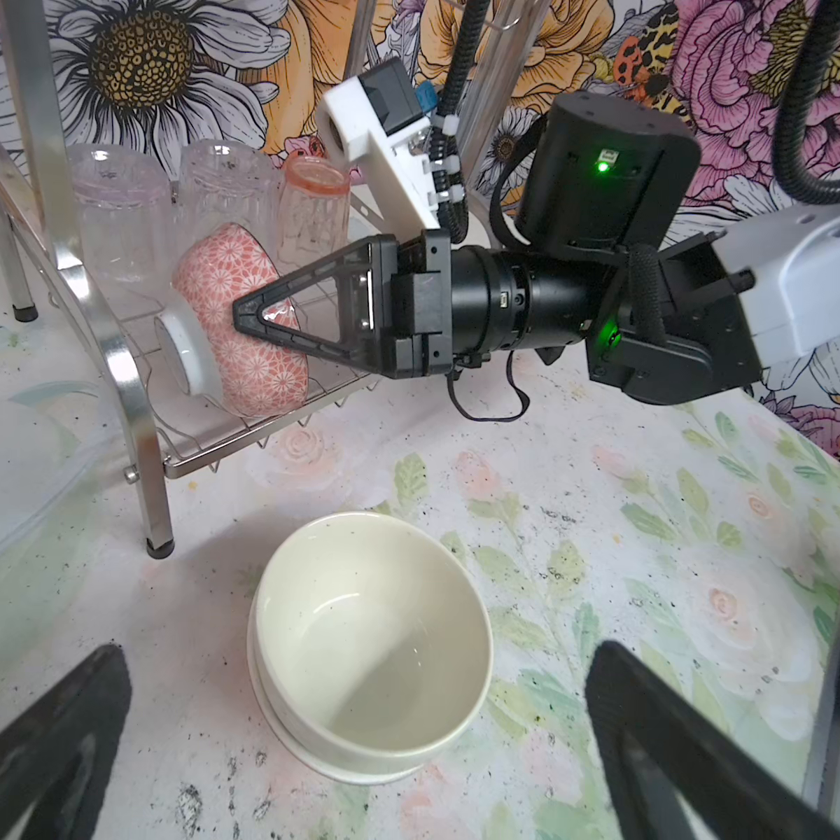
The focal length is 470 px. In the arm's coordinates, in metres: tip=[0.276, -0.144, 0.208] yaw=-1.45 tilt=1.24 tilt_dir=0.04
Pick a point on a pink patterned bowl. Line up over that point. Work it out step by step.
Pink patterned bowl: at (226, 267)
Spot straight below the gripper: (261, 805)
Error right in the image ≈ -0.060 m
Error up in the image ≈ 0.196 m
Image right, in the arm's axes = (cos(yaw), sin(yaw)) = (cos(-1.45), sin(-1.45)) = (0.121, -0.993)
Image up, in the arm's axes = (-sin(yaw), cos(yaw)) = (0.993, 0.121)
Move = error right * image right + error up * image up = -0.060 * (0.121, -0.993) + 0.196 * (0.993, 0.121) = (0.187, 0.083) m
New position = tip + move = (0.276, -0.144) + (0.187, 0.083) = (0.463, -0.061) m
Distance to move = sqrt(0.187^2 + 0.083^2) = 0.205 m
Lined up before the move (within 0.02 m)? 0.205 >= 0.02, so no
